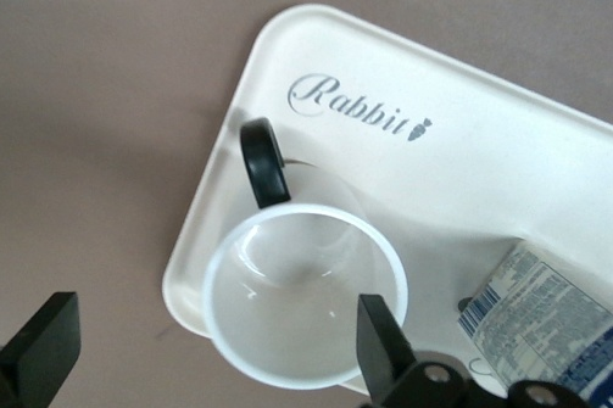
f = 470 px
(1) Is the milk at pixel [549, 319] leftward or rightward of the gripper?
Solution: right
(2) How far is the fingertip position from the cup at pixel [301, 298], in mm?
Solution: 144 mm
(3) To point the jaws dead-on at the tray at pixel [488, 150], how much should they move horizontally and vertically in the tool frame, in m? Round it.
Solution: 0.16 m right, 0.05 m up
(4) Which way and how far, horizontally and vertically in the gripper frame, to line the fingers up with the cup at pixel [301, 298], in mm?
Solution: 44 mm right, 48 mm down
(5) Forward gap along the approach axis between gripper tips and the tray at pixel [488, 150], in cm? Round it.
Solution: 13 cm
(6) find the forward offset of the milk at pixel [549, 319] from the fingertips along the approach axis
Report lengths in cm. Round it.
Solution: 8 cm
